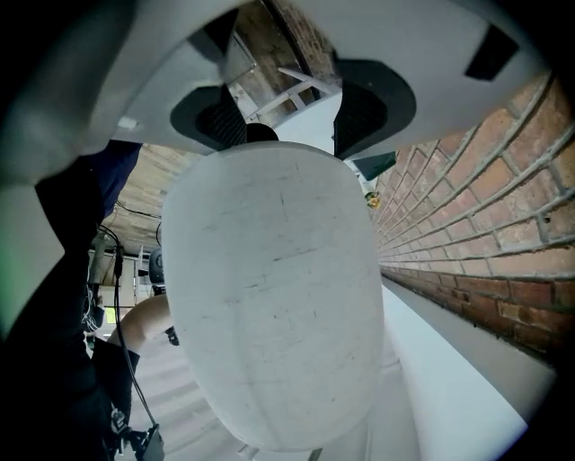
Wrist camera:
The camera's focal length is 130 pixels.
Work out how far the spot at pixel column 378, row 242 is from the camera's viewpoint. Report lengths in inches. 50.7
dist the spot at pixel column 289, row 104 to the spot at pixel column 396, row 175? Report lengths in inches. 34.8
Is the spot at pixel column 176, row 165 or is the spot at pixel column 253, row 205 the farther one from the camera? spot at pixel column 176, row 165
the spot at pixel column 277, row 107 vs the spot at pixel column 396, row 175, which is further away spot at pixel column 277, row 107
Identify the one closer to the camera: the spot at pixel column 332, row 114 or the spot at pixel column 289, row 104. spot at pixel column 332, row 114
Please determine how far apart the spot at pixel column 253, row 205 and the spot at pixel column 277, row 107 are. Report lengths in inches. 45.2
